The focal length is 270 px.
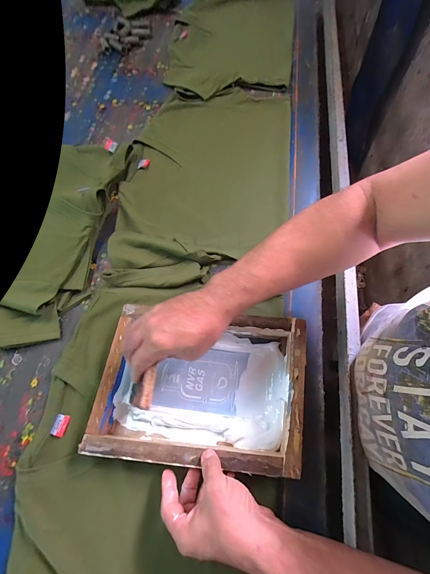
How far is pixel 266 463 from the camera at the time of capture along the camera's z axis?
35.8 centimetres

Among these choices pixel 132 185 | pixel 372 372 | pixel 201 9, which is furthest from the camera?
pixel 201 9

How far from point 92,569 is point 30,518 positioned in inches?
4.33

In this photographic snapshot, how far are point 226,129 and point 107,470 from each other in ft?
2.46

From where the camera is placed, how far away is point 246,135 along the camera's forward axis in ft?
2.23

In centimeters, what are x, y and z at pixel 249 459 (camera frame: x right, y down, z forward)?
(4.9, 23.7, 36.3)

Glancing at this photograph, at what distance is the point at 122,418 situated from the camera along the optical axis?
0.44m

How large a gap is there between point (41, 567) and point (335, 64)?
118.1cm

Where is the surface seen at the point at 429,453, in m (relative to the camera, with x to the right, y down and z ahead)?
(0.212, 0.164, 0.246)

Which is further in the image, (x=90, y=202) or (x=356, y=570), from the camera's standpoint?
(x=90, y=202)

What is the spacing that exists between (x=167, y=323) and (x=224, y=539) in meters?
0.23

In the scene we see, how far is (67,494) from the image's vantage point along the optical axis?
397 millimetres

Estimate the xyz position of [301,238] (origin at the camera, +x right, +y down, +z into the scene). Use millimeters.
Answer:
(110, -61, 329)

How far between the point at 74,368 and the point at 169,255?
0.25 m

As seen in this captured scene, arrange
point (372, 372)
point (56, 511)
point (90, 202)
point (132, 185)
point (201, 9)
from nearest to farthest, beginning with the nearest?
1. point (372, 372)
2. point (56, 511)
3. point (90, 202)
4. point (132, 185)
5. point (201, 9)

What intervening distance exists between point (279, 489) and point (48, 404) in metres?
0.39

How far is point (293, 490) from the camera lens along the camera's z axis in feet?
1.28

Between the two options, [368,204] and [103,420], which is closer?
[368,204]

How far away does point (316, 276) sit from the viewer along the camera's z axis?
348 mm

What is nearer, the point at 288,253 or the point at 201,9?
the point at 288,253

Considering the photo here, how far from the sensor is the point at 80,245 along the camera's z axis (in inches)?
21.64

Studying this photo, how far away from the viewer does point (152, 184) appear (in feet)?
2.08

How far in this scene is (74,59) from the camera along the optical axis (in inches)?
33.80
